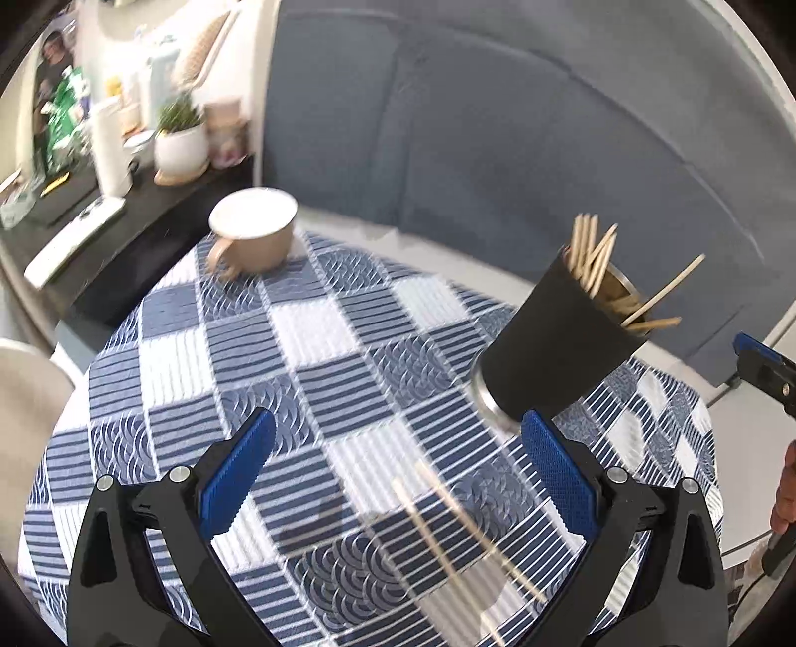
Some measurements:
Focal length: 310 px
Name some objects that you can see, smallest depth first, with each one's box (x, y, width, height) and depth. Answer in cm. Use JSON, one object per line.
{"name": "wooden chopstick", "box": [625, 317, 57, 15], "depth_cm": 17.9}
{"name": "black cylindrical container", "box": [478, 254, 167, 168], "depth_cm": 20.9}
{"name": "wooden chopstick", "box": [392, 477, 113, 170], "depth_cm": 21.7}
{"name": "wooden chopstick", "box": [415, 461, 133, 143], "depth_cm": 23.7}
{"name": "wooden chopstick", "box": [589, 234, 27, 65], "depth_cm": 23.9}
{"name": "potted green plant", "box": [155, 93, 54, 90], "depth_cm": 27.0}
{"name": "beige mug", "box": [206, 188, 92, 93], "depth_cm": 28.5}

